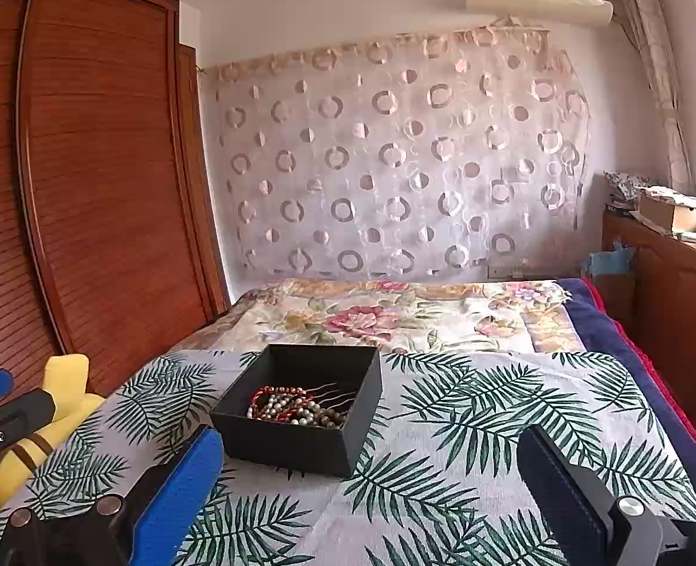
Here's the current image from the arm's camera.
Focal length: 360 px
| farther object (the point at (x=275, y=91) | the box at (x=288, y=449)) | The point at (x=275, y=91) |
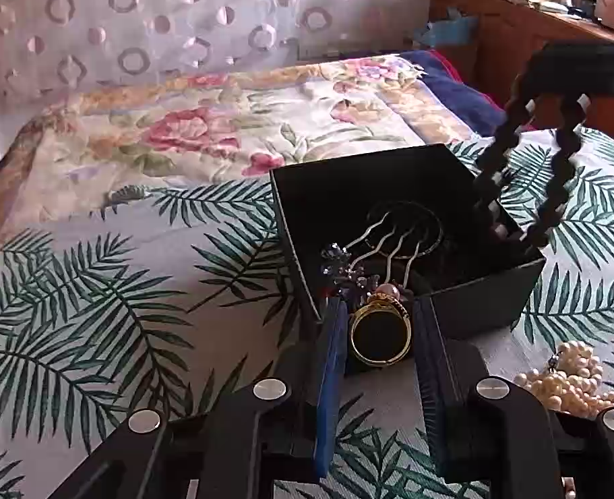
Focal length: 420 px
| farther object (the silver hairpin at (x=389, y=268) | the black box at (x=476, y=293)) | The silver hairpin |
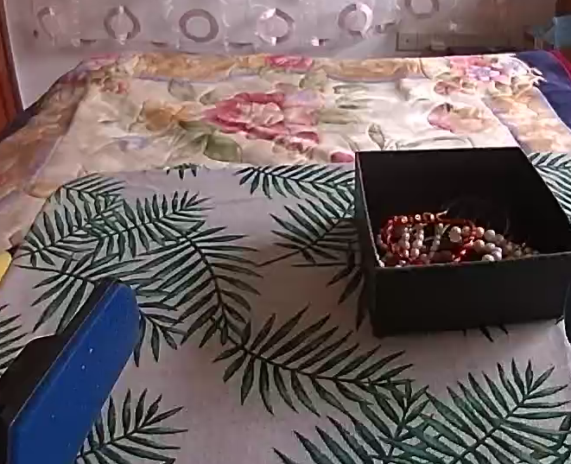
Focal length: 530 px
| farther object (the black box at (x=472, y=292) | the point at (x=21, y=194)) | The point at (x=21, y=194) |
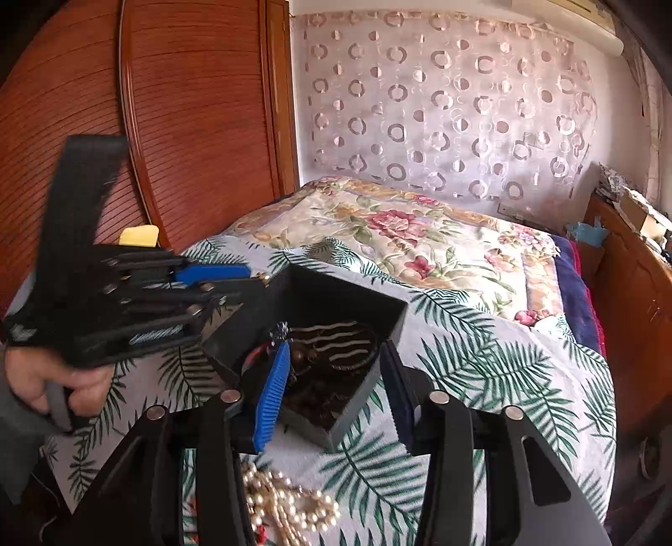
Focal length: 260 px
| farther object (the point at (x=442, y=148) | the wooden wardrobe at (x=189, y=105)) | The point at (x=442, y=148) |
